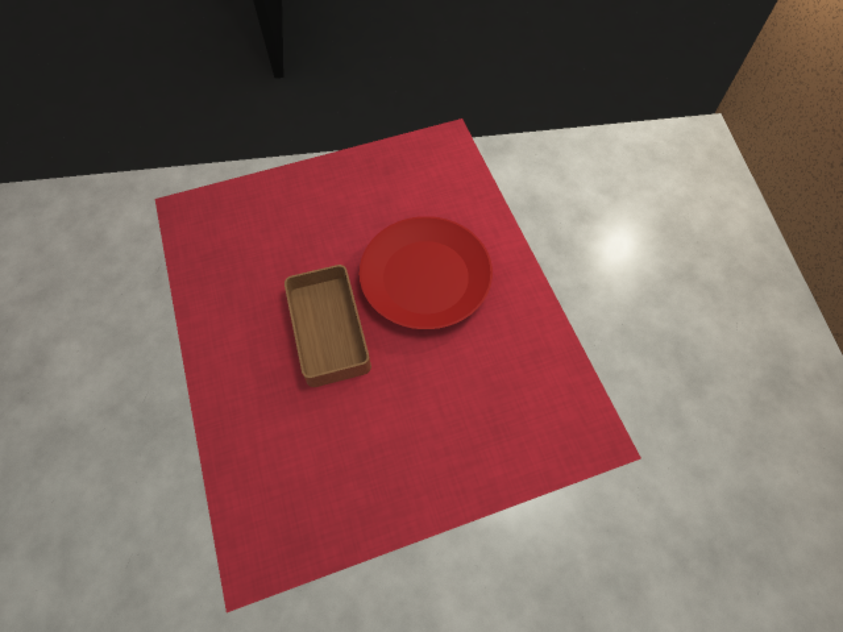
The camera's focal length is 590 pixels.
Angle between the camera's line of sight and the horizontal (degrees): 62
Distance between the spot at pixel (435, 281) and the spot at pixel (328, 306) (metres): 0.13
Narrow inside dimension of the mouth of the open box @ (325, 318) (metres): 0.07
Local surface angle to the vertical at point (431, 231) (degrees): 61
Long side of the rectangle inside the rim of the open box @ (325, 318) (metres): 0.13
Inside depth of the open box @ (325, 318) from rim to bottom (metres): 0.03
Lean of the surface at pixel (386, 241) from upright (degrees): 60
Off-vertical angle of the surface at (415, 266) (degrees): 90
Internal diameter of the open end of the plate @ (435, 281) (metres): 0.16
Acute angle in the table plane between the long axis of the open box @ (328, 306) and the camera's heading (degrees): 15
